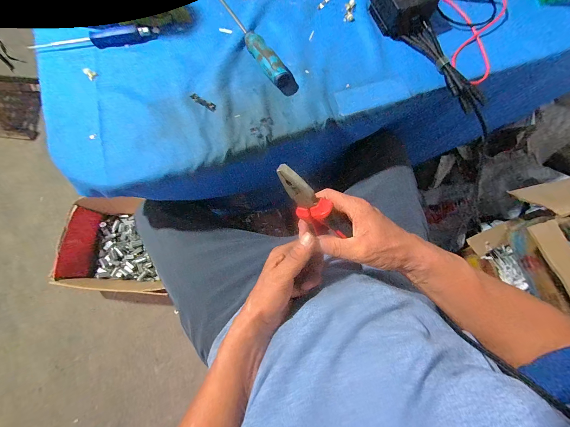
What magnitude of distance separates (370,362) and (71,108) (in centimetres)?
51.9

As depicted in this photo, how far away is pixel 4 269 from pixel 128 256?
0.531 metres

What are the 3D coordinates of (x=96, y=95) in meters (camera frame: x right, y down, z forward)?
(-0.290, -0.182, 0.386)

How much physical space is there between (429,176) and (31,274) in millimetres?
1578

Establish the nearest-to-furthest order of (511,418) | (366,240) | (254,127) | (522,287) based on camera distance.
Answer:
(511,418) → (366,240) → (254,127) → (522,287)

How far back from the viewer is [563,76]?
621 millimetres

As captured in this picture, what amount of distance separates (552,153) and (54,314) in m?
1.725

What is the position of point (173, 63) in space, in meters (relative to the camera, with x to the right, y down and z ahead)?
(-0.178, -0.239, 0.398)

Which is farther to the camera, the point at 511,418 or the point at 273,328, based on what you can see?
the point at 273,328

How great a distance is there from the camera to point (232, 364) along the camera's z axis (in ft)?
0.896

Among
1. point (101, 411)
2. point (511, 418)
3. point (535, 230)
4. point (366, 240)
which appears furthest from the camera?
point (101, 411)

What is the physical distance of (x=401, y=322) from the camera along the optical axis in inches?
10.99

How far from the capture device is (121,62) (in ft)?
1.322

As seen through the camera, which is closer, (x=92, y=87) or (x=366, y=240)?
(x=366, y=240)

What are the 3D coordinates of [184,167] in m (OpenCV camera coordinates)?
(-0.147, -0.067, 0.364)

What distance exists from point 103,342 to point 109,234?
0.385 metres

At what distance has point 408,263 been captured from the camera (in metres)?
0.271

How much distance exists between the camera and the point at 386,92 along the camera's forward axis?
0.388 m

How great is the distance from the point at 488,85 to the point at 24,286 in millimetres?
1724

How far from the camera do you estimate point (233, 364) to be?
0.897 ft

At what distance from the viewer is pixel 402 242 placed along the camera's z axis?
0.270m

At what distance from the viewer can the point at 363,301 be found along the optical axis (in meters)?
0.285
